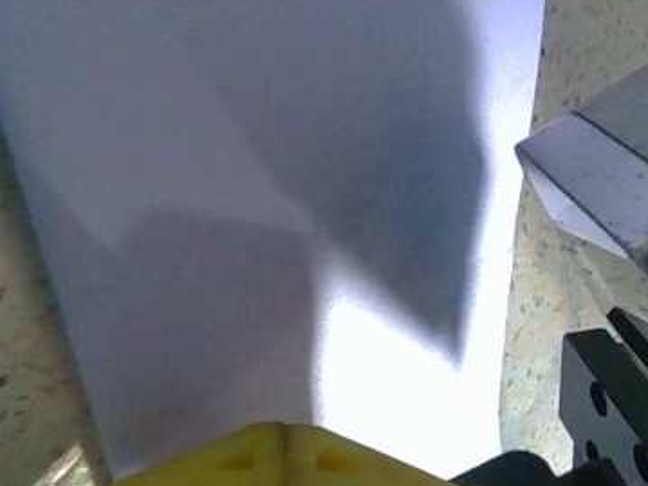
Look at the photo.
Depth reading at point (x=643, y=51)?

Roughly 22.6 cm.

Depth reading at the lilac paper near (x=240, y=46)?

Roughly 10.7 cm.

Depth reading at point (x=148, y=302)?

Roughly 10.1 cm.

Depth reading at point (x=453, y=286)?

Roughly 16.2 cm.

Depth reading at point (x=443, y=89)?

Roughly 14.9 cm.

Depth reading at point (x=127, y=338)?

Roughly 9.9 cm.

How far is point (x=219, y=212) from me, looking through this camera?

Roughly 10.9 cm.

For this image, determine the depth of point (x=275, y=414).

Roughly 12.4 cm.

